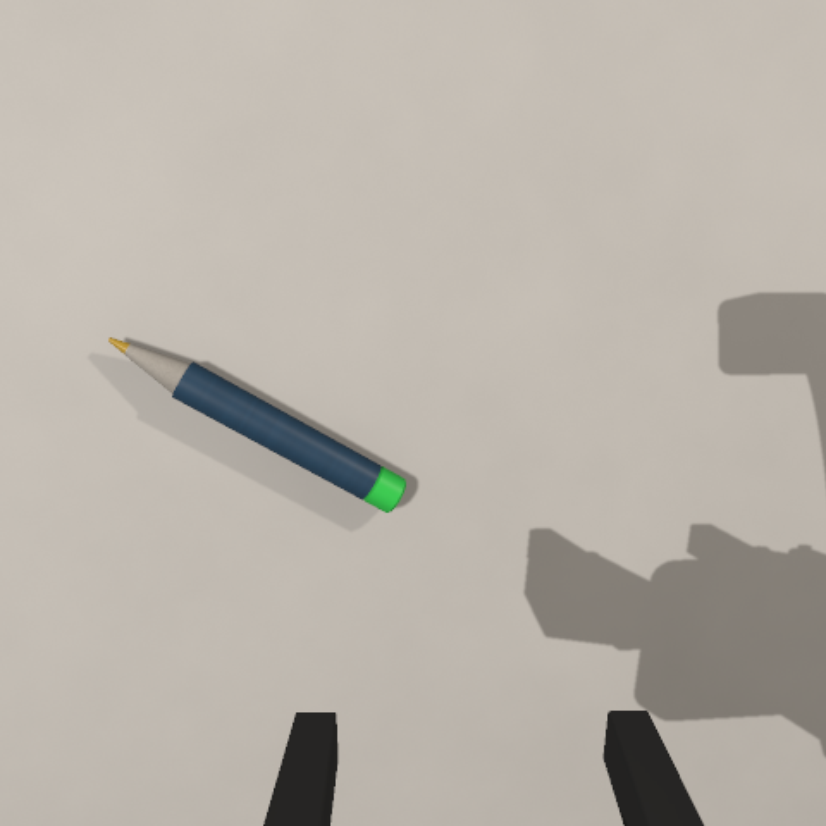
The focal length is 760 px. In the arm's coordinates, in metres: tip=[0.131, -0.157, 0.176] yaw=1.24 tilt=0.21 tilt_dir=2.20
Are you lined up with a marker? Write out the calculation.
Marker: pixel (271, 427)
Spot straight below the gripper: (393, 499)
Gap right in the picture ≈ -0.042 m
Gap up in the picture ≈ 0.030 m
Picture right, in the arm's axes = (cos(yaw), sin(yaw)) = (cos(1.24), sin(1.24)) = (0.325, 0.946)
Picture up, in the arm's axes = (-sin(yaw), cos(yaw)) = (-0.946, 0.325)
Move = gap right * picture right + gap up * picture up = -0.042 * (0.325, 0.946) + 0.030 * (-0.946, 0.325) = (-0.042, -0.030) m
New position = tip + move = (0.131, -0.157) + (-0.042, -0.030) = (0.089, -0.187) m
Length of the move = sqrt((-0.042)^2 + (-0.030)^2) = 0.052 m
Lined up (within 0.02 m)? 0.052 >= 0.02, so no
